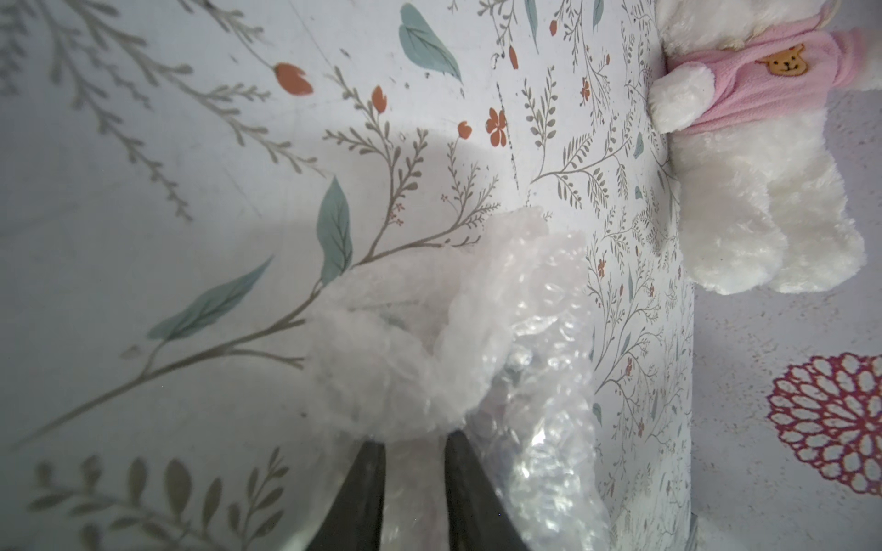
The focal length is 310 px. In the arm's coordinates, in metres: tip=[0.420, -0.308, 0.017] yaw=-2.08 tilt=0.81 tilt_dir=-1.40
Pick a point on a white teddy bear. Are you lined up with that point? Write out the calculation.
White teddy bear: pixel (744, 190)
Spot straight below the gripper: (386, 424)
Offset right in the picture ~ 0.344 m
Offset up in the picture ~ 0.120 m
Picture right, in the arm's axes = (cos(yaw), sin(yaw)) = (cos(-2.08), sin(-2.08)) = (-0.487, -0.873)
Picture up, in the arm's axes = (-sin(yaw), cos(yaw)) = (0.873, -0.487)
Move = offset right * picture right + offset up * picture up = 0.344 * (-0.487, -0.873) + 0.120 * (0.873, -0.487) = (-0.063, -0.359) m
Goal = tip + move = (0.420, -0.308) + (-0.063, -0.359) = (0.357, -0.667) m
Distance to move = sqrt((-0.063)**2 + (-0.359)**2) = 0.364 m
Lined up (within 0.02 m)? 0.364 >= 0.02, so no
